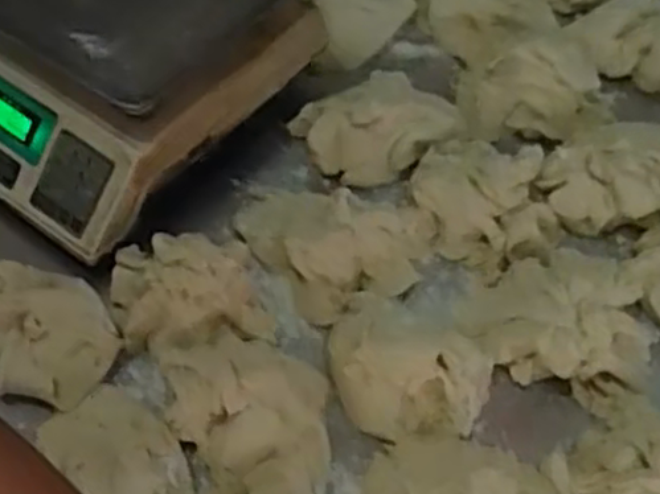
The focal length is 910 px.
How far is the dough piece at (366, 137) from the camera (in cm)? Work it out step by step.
Opposite edges: (322, 175), (439, 94)
Real size ≈ 13.0 cm
Size in the image = √((439 − 322)² + (175 − 94)²) = 142 px
Depth = focal length × real size ÷ size in the image = 910 × 13.0 ÷ 142 = 83.3 cm
